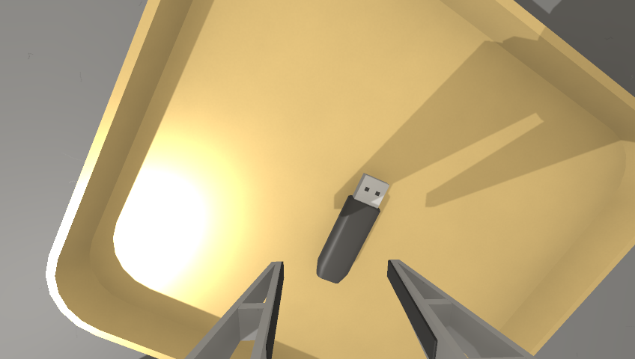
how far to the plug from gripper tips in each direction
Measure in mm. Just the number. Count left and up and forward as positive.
[-9, 6, 22]
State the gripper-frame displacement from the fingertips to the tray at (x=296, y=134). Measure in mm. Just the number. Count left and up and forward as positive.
[15, 47, 30]
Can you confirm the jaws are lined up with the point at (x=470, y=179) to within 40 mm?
no
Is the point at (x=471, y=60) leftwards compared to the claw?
no
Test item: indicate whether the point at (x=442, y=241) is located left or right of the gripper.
right
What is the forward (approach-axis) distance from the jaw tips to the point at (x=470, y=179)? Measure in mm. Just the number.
32
